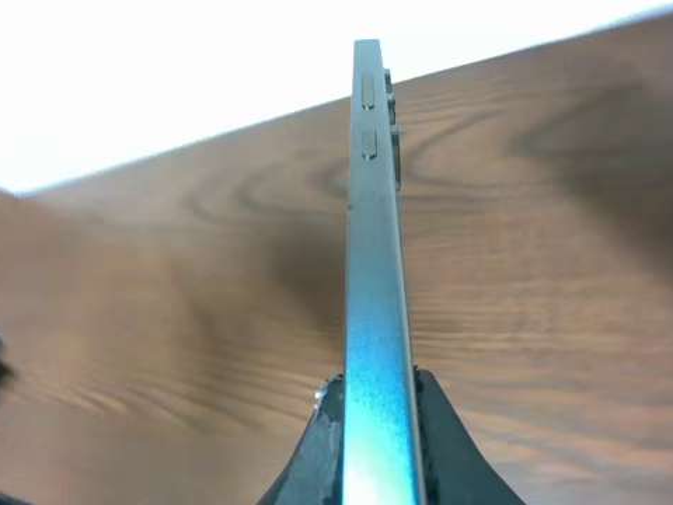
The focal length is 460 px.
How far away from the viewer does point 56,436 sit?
0.534 m

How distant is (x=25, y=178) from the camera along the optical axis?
2.604 ft

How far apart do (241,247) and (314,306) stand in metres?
0.122

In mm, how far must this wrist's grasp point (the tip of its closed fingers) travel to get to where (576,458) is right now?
250

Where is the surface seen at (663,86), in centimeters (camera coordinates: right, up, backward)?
(25.1, 12.8, -32.8)

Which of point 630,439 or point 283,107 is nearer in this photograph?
point 630,439

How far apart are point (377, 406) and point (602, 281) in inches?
11.51

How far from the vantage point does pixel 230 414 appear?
42.3 cm

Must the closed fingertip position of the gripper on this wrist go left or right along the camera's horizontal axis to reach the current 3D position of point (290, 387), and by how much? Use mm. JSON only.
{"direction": "left", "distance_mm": 46}

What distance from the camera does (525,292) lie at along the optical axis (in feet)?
1.073

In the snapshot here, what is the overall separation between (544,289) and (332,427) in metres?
0.288

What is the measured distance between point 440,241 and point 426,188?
55 millimetres

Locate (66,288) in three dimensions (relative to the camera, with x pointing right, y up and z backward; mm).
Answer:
(-362, -48, -636)

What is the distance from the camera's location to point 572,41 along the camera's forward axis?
0.381m

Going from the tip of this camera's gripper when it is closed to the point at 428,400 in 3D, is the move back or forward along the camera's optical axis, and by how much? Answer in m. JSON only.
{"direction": "back", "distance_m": 0.019}

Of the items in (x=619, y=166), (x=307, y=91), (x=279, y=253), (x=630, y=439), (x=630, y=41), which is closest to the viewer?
(x=630, y=439)

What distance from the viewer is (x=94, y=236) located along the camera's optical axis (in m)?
0.648

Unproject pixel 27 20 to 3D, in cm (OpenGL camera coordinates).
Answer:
(-30.0, 22.6, -46.1)

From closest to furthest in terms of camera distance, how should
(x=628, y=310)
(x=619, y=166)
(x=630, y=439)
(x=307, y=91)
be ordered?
(x=630, y=439) < (x=628, y=310) < (x=619, y=166) < (x=307, y=91)

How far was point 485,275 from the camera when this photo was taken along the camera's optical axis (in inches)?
13.67

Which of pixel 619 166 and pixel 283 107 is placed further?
pixel 283 107

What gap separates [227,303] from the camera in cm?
47.5

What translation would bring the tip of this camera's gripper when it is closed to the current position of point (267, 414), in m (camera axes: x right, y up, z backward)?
(-0.066, -0.107, -0.308)

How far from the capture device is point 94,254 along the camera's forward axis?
631 mm

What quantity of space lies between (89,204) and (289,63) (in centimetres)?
40.5

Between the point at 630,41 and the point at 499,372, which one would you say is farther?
the point at 630,41

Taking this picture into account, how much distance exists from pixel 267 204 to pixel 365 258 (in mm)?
418
